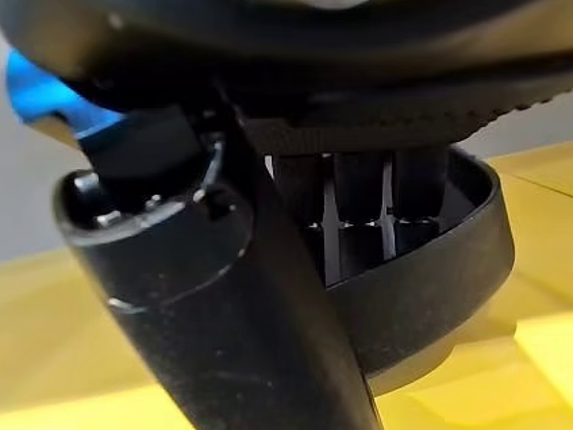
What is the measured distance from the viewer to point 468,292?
98 mm

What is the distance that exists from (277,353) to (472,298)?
5.9 centimetres

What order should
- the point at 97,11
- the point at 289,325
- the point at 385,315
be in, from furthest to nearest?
the point at 385,315, the point at 289,325, the point at 97,11

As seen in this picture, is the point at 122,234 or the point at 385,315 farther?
the point at 385,315

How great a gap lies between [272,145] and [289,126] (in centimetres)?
1.5

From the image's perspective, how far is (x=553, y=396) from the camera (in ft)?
0.37

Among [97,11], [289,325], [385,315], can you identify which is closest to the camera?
[97,11]

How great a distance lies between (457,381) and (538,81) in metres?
0.10

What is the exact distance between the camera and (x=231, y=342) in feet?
0.20

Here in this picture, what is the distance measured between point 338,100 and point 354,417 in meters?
0.06

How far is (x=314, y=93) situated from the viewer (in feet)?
0.18

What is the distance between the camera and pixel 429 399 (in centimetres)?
12.0

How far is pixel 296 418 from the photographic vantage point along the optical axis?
0.07 metres

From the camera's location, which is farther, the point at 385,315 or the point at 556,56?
the point at 385,315

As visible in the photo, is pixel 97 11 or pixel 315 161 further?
pixel 315 161

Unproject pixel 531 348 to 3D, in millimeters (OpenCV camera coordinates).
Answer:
(78, 42, 122)

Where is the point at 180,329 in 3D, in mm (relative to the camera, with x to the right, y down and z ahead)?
(-16, 17, 60)

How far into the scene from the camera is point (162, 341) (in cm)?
6.1

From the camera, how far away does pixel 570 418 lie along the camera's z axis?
0.359ft

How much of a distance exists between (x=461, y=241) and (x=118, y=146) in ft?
0.25

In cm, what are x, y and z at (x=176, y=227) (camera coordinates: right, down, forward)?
(-1.4, 0.2, 5.3)

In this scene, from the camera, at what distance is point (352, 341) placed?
90mm
